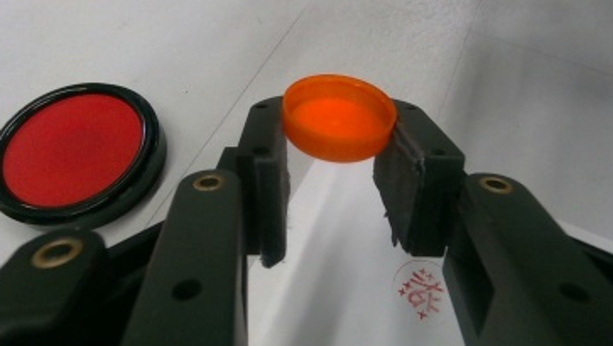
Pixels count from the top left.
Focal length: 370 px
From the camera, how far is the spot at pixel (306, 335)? roughly 5.0 inches
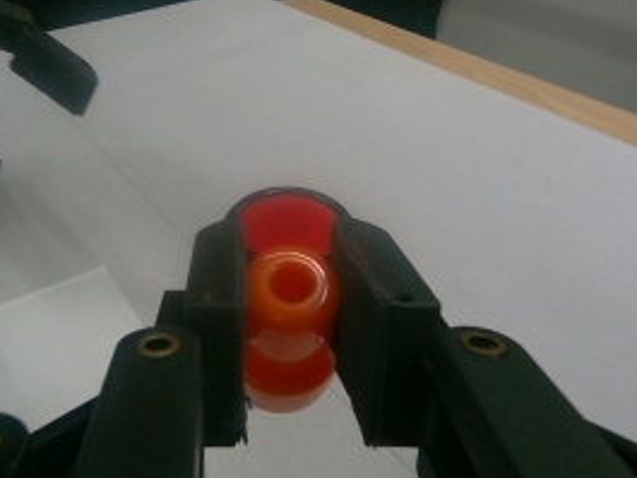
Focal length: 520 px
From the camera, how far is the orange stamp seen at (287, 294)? roughly 3.8 inches
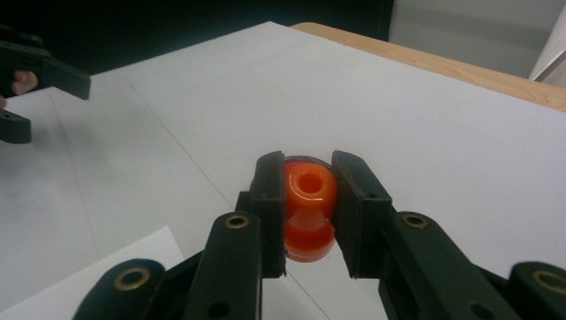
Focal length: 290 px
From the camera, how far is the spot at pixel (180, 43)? roughly 24.8 inches
